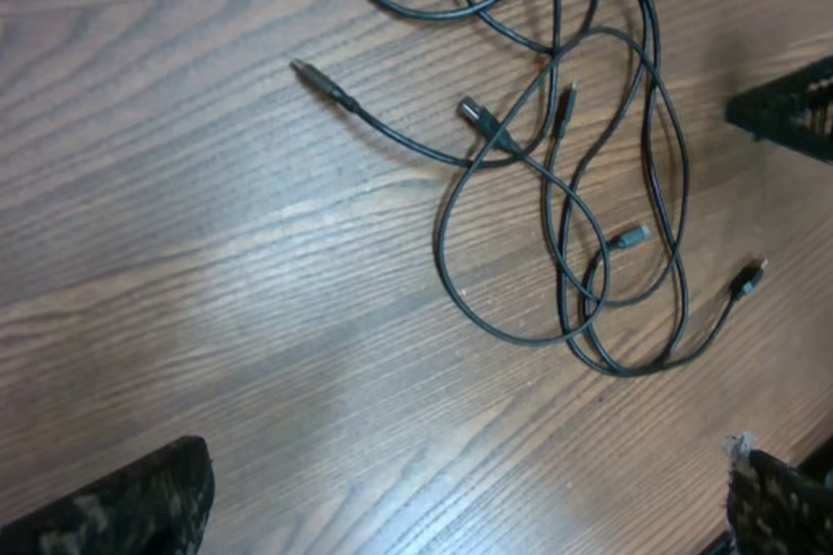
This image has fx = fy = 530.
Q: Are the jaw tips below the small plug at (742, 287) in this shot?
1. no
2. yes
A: 2
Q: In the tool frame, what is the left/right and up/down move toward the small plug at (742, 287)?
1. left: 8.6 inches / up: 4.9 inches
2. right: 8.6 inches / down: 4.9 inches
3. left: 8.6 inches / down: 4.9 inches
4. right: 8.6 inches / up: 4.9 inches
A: 2
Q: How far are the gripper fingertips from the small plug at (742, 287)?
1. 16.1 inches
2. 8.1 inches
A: 1
